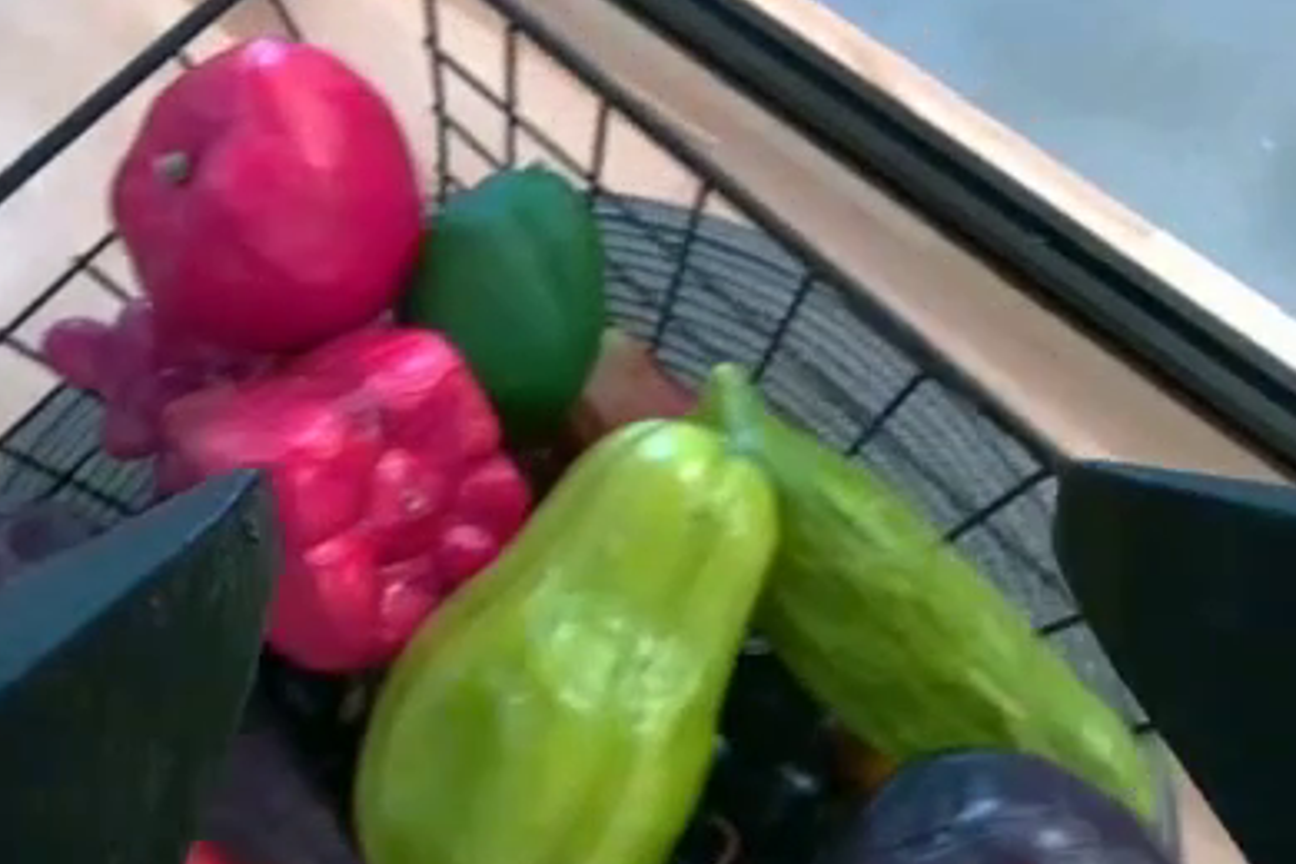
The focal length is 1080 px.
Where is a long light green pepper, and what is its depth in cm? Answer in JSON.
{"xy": [553, 672], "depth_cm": 18.3}
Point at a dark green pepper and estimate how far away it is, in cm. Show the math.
Position in the image: (516, 290)
Edges: (418, 268), (604, 330)
Span in the image = √((604 - 418)² + (330 - 268)²) = 196 px
Real span ≈ 4.5 cm
Distance = focal length × real span / span in the image = 1080 × 4.5 / 196 = 24.8 cm
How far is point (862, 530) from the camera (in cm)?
22.0
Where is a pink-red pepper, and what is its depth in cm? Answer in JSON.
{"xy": [360, 483], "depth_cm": 20.9}
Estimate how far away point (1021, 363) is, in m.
0.332
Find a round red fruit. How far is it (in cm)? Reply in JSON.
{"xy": [267, 191], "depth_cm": 21.8}
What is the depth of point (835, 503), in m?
0.222
